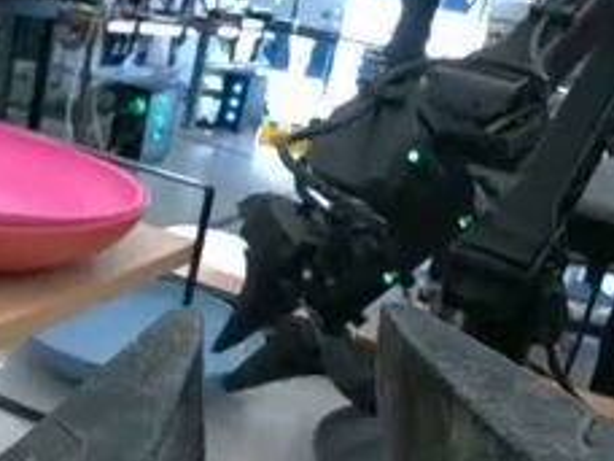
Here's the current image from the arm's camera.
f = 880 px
Input: Quick one: the spot at pixel (316,421) nearer the lens than the spot at pixel (367,179)?
Output: no
Input: Quick one: depth of the spot at pixel (111,60)? Report lengths in meters.
Output: About 5.062 metres.
Input: Next: the spot at pixel (109,238) or the spot at pixel (558,238), which is closer to the camera?
Output: The spot at pixel (109,238).
Input: Camera distance of the spot at pixel (491,419)? Report lengths in meters.
Output: Somewhere near 0.076 metres.
Input: Would you say the spot at pixel (580,138) lies more than 1 metre from where the camera is?
Output: no
